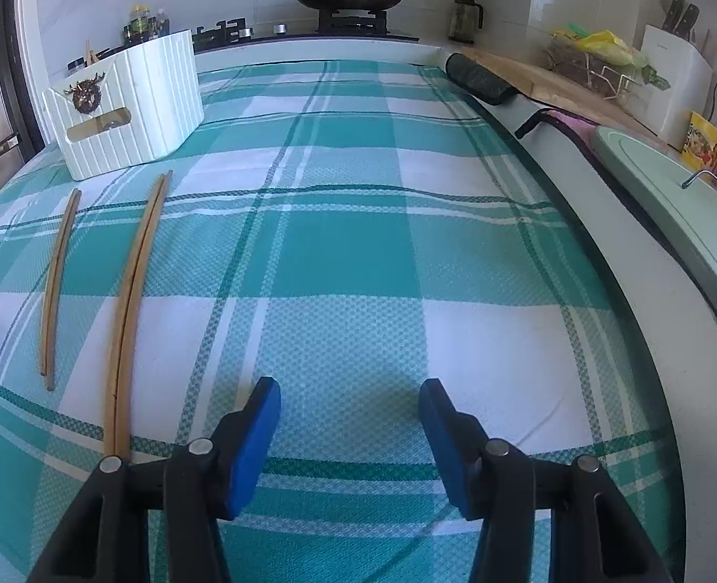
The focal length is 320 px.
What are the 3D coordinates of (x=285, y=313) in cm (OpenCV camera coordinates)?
(-3.4, 1.0, 14.7)

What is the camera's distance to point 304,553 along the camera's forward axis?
8.1cm

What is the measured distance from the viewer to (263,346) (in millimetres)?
135

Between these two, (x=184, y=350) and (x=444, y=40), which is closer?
(x=184, y=350)

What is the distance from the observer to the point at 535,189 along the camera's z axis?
224 mm

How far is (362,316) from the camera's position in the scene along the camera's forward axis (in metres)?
0.15

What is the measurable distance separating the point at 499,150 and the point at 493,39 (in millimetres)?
785

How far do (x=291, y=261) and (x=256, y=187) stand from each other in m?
0.09

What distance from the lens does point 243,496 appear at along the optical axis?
66 millimetres

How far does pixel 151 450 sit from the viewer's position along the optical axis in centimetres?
9.9

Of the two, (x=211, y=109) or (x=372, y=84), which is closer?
(x=211, y=109)

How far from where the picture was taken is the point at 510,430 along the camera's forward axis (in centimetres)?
11.2

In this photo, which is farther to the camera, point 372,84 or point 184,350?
point 372,84

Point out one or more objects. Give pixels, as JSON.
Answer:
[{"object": "single stick", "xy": [54, 281]}]

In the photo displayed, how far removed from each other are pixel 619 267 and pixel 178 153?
0.38 m

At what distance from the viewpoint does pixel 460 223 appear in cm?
19.4

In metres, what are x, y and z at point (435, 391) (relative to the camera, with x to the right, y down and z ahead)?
(0.027, 0.034, 0.106)

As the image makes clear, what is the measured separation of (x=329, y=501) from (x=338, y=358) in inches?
2.32
